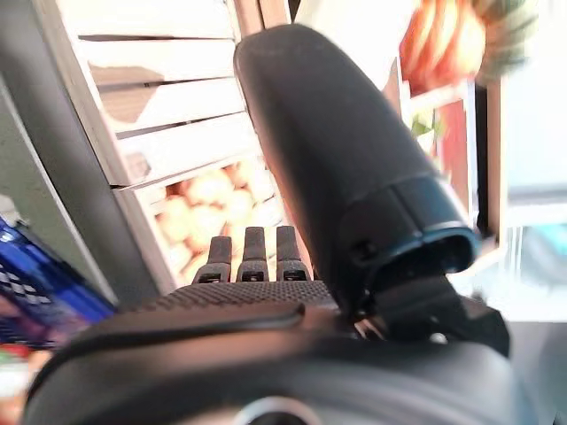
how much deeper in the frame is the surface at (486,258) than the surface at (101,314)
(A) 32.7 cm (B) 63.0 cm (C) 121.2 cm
(A) 32.7 cm
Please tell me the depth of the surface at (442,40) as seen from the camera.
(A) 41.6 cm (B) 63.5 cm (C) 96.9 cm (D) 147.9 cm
(A) 41.6 cm
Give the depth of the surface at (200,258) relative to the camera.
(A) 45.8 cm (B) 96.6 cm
(A) 45.8 cm
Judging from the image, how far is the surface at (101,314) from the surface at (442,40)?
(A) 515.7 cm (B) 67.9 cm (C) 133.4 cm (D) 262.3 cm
(B) 67.9 cm
